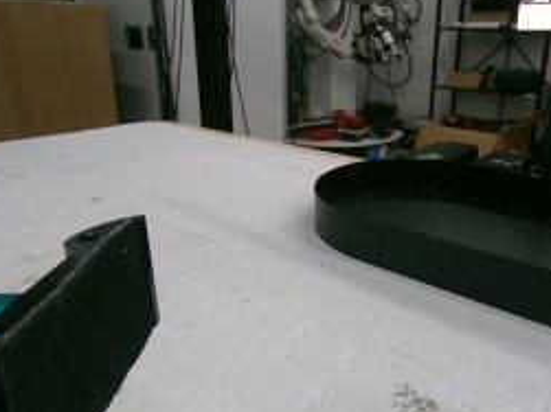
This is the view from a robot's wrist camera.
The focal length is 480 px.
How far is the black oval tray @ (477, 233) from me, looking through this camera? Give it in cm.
32.8
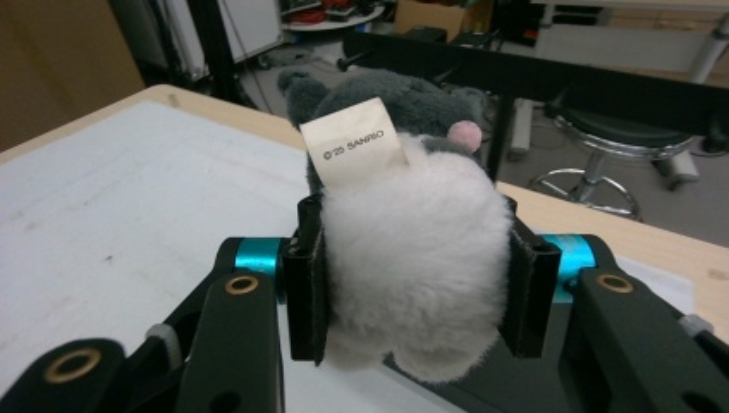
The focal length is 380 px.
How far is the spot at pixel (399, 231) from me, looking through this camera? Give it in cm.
8.2
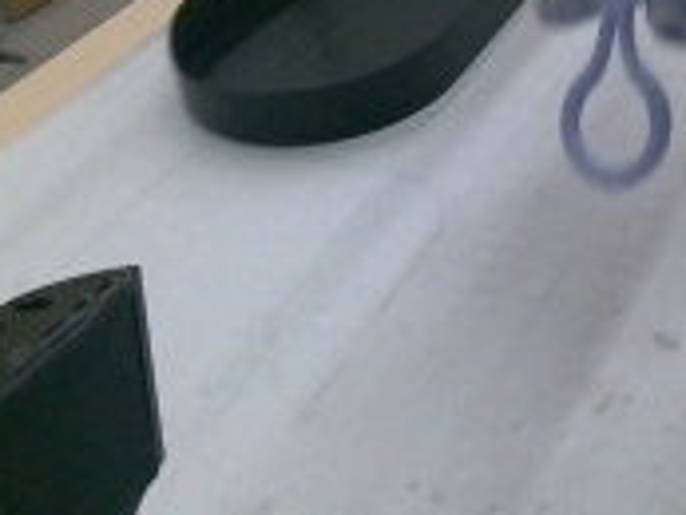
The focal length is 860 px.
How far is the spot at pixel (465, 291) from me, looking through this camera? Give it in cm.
31.3
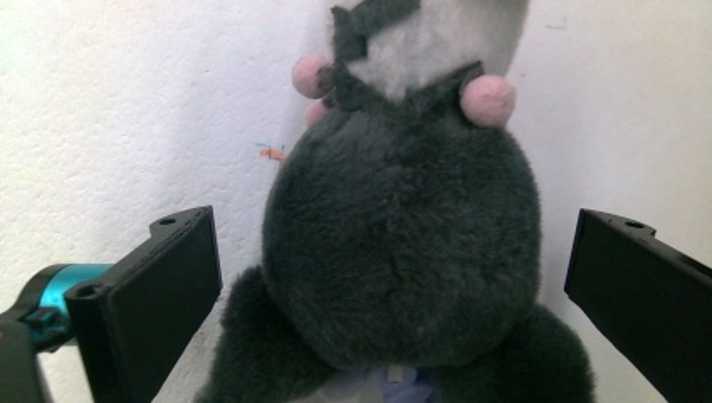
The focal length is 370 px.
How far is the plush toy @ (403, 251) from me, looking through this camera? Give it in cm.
6.5
